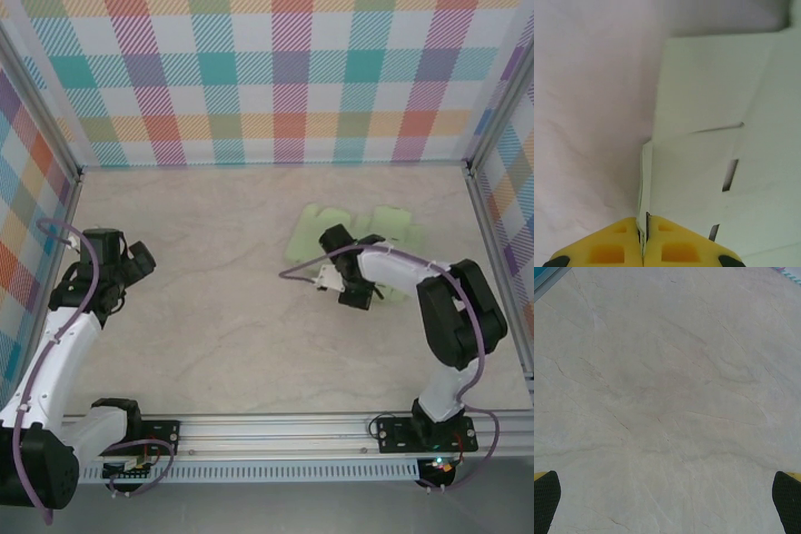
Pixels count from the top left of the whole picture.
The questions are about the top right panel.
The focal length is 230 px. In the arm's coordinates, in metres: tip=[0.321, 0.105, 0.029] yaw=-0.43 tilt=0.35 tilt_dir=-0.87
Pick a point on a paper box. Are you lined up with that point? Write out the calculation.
Paper box: pixel (719, 148)
Where the gripper would land: (630, 198)
Gap right in the image: about 0.040 m
Gap up in the image: about 0.021 m
Image right, in the arm's axes = (cos(yaw), sin(yaw)) = (cos(-0.43), sin(-0.43)) = (0.909, -0.417)
Image up, in the arm's axes = (-sin(yaw), cos(yaw)) = (0.417, 0.909)
Move = gap right * image right + gap up * image up = 0.040 * (0.909, -0.417) + 0.021 * (0.417, 0.909) = (0.045, 0.002) m
Target = tip + move = (0.321, 0.105) + (0.045, 0.002) = (0.366, 0.107) m
Distance to move = sqrt(0.045^2 + 0.002^2) = 0.045 m
Lined up (within 0.02 m)? 0.045 >= 0.02, so no
